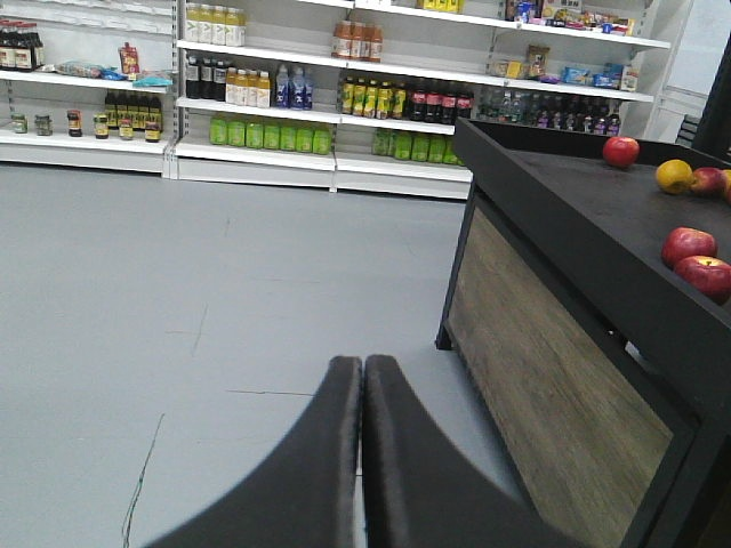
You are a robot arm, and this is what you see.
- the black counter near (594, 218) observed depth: 0.937 m
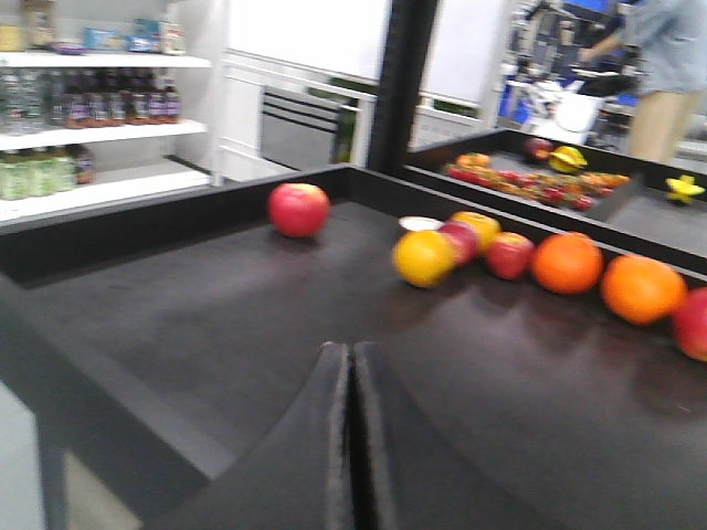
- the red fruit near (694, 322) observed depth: 0.694 m
